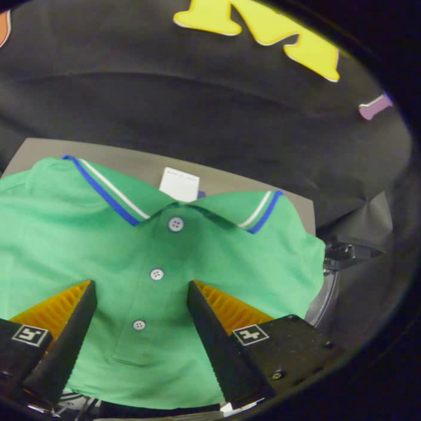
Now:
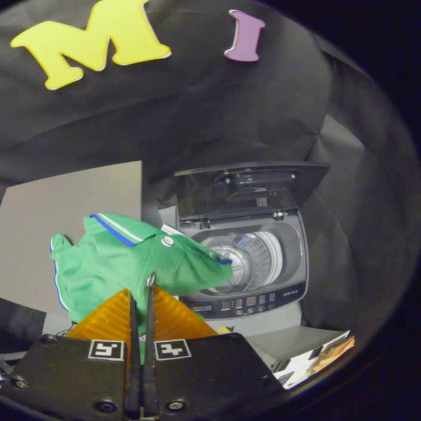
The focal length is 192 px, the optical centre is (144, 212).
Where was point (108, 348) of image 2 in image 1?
on the gripper
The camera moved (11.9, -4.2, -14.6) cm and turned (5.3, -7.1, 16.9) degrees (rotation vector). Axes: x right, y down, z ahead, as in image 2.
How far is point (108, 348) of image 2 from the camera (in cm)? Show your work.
In image 1: it moves with the camera, so can't triangulate
Depth by eye: about 5.9 cm
